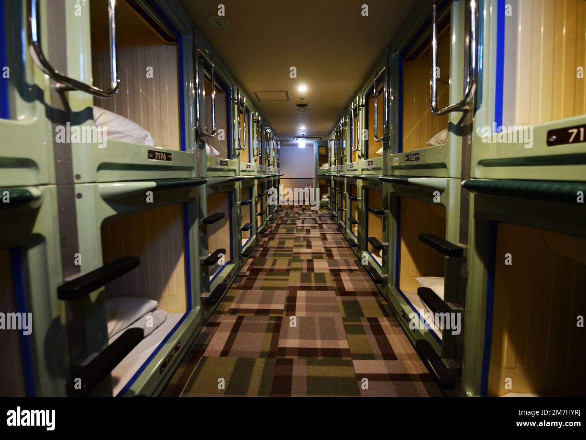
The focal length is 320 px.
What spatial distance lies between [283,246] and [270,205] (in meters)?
2.63

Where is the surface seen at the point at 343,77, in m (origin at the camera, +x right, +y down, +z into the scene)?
(0.59, -1.65, 3.71)

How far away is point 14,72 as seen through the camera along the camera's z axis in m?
0.84

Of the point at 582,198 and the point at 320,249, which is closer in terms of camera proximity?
the point at 582,198

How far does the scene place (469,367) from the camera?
136 cm

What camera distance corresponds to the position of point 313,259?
13.3 feet

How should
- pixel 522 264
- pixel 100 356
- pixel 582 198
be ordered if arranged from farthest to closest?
pixel 522 264 > pixel 100 356 > pixel 582 198

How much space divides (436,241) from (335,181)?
21.0 feet

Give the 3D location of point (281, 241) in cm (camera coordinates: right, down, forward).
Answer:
(-19, 35, 523)

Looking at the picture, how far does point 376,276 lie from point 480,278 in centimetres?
153

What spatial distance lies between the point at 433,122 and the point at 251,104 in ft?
10.2

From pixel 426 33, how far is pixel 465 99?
3.43 ft

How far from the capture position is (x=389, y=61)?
2606 mm

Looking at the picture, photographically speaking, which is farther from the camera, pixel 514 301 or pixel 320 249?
pixel 320 249

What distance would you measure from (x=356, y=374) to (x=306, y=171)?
10.6m

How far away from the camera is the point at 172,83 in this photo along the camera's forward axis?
2074 millimetres

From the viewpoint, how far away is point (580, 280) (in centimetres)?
134

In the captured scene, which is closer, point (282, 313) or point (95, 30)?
point (95, 30)

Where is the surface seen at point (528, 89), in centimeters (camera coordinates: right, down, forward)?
(89, -49, 121)

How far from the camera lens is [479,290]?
1324 mm

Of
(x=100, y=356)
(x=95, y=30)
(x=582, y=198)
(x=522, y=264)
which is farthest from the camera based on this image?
(x=95, y=30)

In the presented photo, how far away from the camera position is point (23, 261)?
893 millimetres

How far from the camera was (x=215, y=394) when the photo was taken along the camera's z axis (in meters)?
1.57
